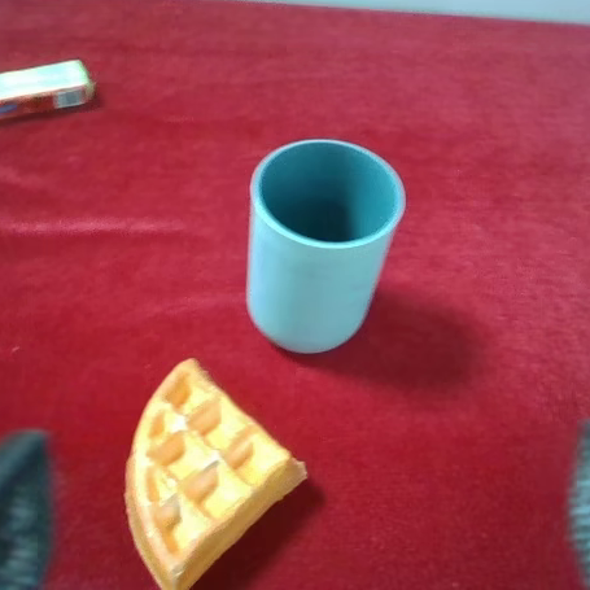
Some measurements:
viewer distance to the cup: 425 mm
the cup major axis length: 113 mm
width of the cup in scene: 69 mm
